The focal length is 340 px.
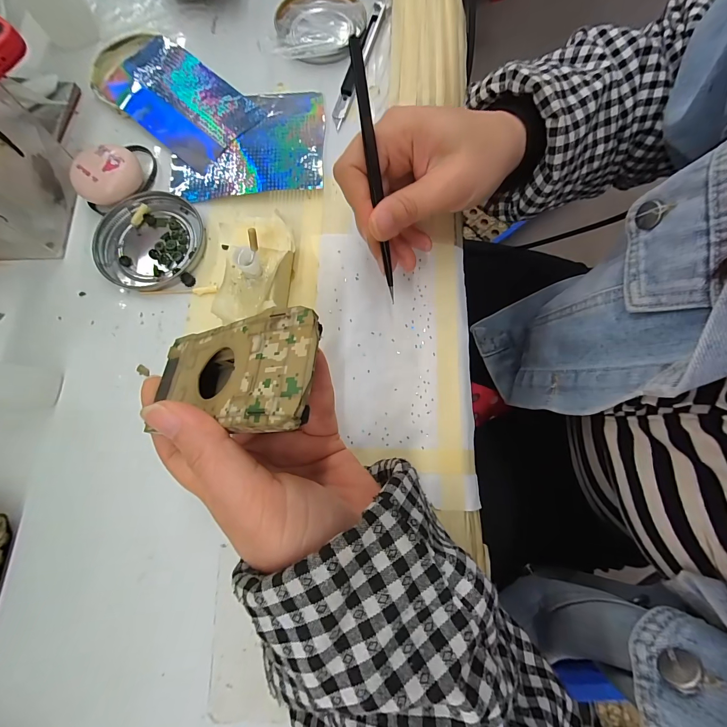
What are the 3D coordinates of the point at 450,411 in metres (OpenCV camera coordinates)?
(0.058, 0.032, 0.223)

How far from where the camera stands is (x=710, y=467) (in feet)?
0.543

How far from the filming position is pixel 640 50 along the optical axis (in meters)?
0.229

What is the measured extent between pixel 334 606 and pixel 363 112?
0.735ft

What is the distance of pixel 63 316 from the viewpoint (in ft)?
0.802

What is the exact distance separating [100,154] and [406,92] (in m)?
0.242

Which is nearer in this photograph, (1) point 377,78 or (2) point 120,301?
(2) point 120,301

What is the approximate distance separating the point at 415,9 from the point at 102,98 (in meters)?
0.283

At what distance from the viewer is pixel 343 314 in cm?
24.1

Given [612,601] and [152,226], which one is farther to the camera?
[152,226]

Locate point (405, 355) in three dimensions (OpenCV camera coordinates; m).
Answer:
(0.029, -0.005, 0.233)

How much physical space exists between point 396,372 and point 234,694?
208 millimetres

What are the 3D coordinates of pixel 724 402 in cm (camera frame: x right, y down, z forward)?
(17.2, 1.8, 16.1)

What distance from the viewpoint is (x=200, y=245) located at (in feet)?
0.841

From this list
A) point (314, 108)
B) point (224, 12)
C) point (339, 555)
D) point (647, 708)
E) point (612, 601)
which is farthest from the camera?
point (224, 12)

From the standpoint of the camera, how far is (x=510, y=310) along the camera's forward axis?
39.4 centimetres

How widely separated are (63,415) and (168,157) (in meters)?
0.214

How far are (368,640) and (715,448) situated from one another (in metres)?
0.184

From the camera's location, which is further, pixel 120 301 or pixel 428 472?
pixel 120 301

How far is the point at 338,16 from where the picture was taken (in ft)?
1.011

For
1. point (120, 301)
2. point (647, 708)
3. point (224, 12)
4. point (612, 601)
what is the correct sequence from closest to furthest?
1. point (647, 708)
2. point (612, 601)
3. point (120, 301)
4. point (224, 12)

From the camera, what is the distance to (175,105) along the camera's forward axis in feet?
0.913

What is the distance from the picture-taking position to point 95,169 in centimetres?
24.6
